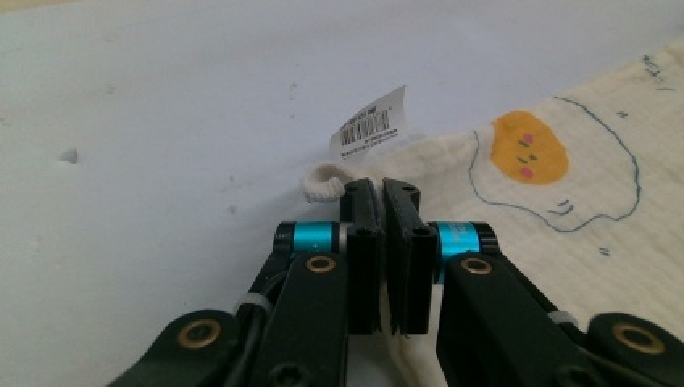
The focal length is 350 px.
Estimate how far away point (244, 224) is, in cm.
11.4
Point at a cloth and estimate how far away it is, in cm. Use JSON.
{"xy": [563, 200], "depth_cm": 13.4}
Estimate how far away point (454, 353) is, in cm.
7.1
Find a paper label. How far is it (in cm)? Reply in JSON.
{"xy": [368, 123], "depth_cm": 11.5}
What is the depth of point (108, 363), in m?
0.089
